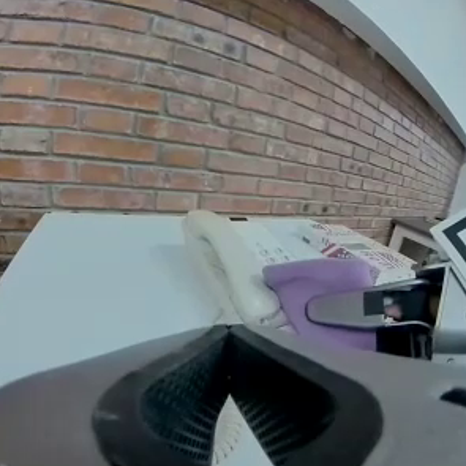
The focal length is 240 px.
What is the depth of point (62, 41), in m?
0.387
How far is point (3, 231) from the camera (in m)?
0.438
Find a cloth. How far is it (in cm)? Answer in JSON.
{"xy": [296, 283], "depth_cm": 22.4}
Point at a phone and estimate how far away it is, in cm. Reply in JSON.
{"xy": [229, 269], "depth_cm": 27.1}
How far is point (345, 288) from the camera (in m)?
0.206
